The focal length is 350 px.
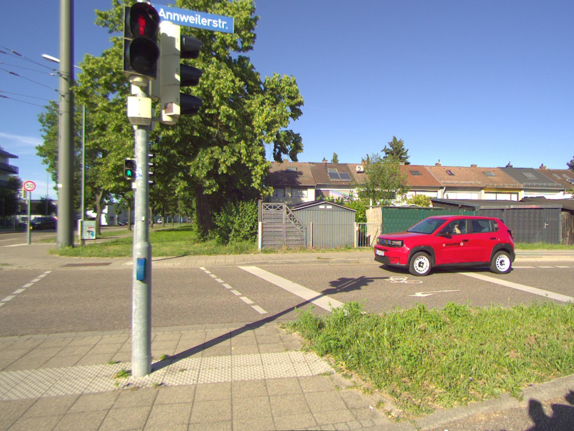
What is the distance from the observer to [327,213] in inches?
563

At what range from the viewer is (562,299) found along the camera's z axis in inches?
242

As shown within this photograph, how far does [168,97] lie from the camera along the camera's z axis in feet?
10.4

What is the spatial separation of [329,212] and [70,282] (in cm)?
931

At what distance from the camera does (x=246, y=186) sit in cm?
2385

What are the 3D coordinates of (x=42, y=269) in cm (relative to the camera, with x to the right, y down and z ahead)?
(-609, 130, 924)

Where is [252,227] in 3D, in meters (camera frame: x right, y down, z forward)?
(-1.40, 0.48, 14.68)

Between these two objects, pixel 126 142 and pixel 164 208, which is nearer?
pixel 126 142

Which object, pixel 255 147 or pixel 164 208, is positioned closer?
pixel 255 147

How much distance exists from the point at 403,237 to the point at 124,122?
9999 millimetres

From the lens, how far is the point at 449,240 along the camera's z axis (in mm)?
9006

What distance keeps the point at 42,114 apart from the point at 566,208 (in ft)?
120

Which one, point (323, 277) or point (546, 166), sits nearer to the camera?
point (323, 277)

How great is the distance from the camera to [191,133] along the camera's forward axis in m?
14.8

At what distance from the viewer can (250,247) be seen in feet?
43.5

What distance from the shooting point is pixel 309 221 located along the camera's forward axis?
14.1 m

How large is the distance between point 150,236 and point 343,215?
38.5 feet

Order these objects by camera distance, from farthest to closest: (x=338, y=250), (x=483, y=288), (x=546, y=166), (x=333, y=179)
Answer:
(x=546, y=166) → (x=333, y=179) → (x=338, y=250) → (x=483, y=288)

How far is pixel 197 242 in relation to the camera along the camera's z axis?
588 inches

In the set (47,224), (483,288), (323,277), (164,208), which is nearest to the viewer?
(483,288)

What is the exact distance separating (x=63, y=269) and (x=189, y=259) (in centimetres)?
317

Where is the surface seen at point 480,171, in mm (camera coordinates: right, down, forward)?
(23800, -5161, 42137)

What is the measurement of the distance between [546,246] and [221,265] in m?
13.6
